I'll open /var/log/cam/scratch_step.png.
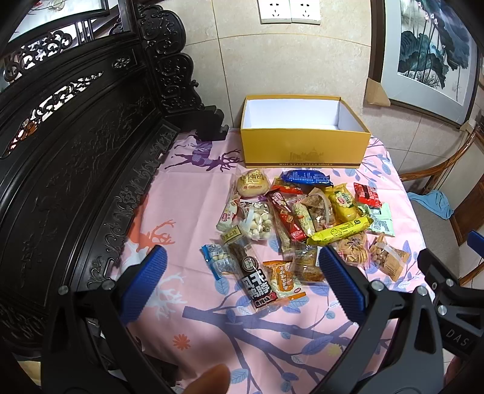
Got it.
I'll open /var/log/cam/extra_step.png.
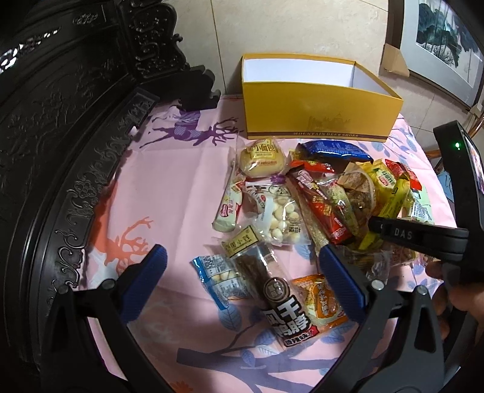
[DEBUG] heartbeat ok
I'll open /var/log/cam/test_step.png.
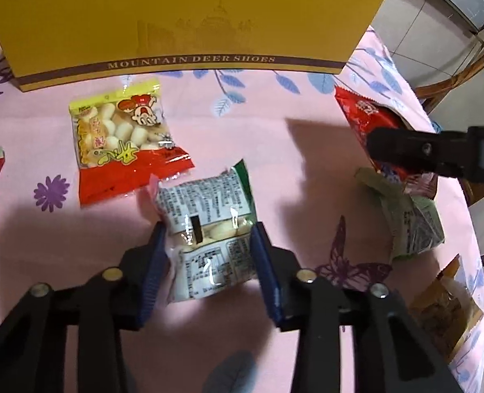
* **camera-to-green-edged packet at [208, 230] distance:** 12.4 cm
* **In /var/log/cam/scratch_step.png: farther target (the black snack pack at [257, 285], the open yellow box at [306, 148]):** the open yellow box
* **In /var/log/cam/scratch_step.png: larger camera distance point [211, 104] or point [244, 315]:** point [211, 104]
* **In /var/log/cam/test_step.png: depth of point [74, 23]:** 11.0 cm
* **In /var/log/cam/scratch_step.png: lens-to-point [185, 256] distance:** 34.5 cm
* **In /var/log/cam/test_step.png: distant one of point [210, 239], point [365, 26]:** point [365, 26]
